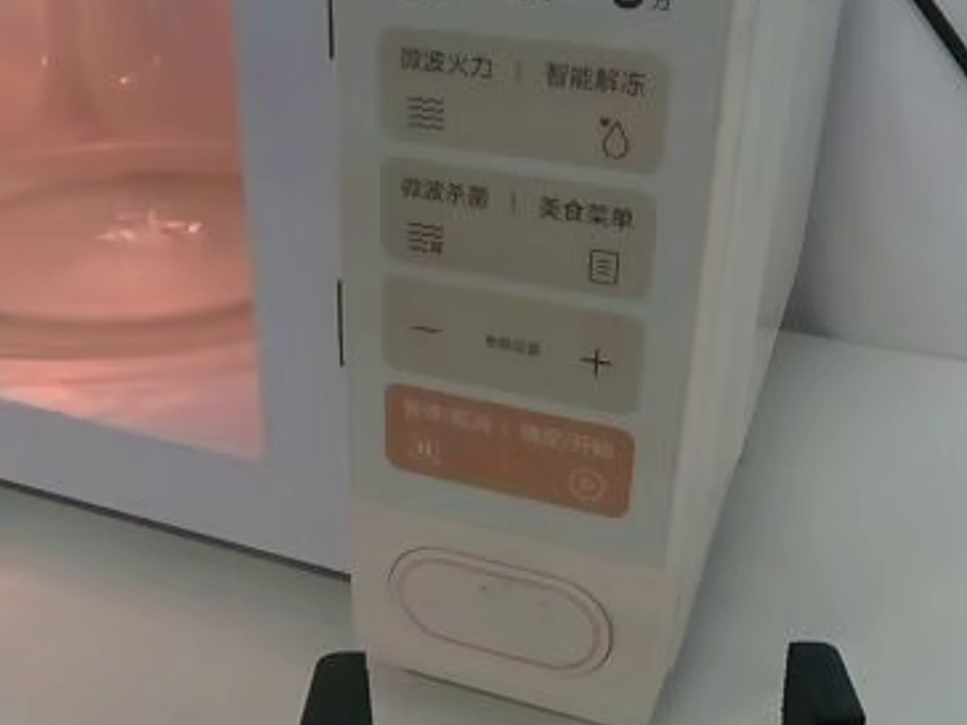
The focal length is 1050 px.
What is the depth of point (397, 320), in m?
0.23
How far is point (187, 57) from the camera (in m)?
0.56
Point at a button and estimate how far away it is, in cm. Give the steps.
Location: (506, 614)
Edges: (388, 577), (612, 641)
Size in pixels = √((612 - 388)² + (641 - 577)²) = 233 px
Real size ≈ 5.9 cm
Distance = focal length · real size / size in pixels = 1050 · 5.9 / 233 = 26.6 cm
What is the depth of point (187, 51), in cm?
56.1
